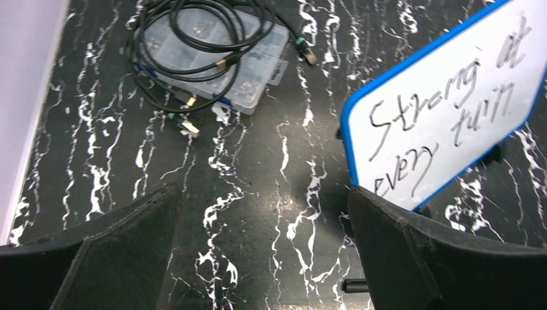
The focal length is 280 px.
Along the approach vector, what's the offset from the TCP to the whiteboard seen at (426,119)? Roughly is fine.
Around 11 centimetres
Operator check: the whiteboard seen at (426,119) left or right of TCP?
Right
